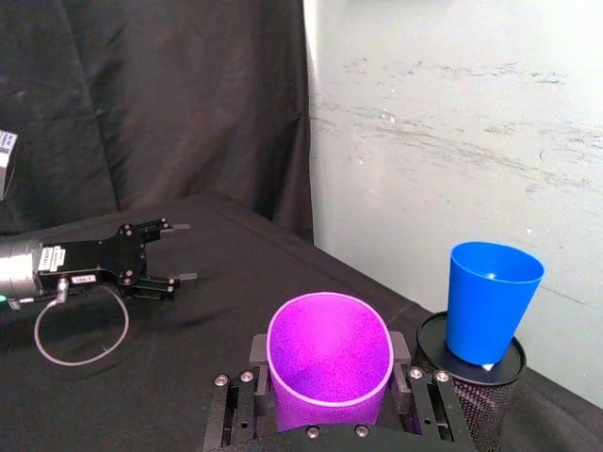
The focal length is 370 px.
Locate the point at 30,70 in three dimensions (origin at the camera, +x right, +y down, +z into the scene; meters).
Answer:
(-0.482, -0.279, 0.657)

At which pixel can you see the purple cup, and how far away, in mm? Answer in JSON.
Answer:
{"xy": [328, 363], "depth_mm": 174}

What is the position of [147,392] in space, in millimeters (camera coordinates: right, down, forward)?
(-156, 170, 376)

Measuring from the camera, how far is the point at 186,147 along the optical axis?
0.850 m

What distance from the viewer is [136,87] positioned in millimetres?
759

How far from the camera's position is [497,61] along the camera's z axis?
0.592 meters

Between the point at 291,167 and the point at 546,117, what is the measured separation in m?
0.597

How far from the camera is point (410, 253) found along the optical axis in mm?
849

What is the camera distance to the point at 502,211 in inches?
25.52

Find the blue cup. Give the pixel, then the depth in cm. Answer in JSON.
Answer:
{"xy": [490, 301], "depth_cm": 25.3}

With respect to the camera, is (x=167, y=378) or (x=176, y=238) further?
(x=176, y=238)

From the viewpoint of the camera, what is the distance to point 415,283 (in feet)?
2.833

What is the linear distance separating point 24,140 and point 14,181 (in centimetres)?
7.9

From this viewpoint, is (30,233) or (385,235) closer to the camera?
(30,233)

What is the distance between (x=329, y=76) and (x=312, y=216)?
0.373 metres

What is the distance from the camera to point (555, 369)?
25.50 inches

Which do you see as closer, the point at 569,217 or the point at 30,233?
the point at 569,217

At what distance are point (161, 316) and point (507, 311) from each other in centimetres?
40.2

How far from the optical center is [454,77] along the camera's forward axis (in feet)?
2.154
